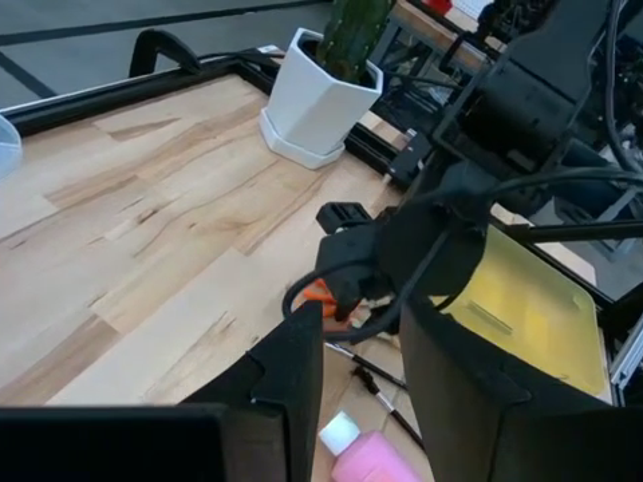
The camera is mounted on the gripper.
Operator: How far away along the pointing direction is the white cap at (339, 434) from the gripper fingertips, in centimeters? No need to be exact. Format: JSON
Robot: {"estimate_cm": 17}
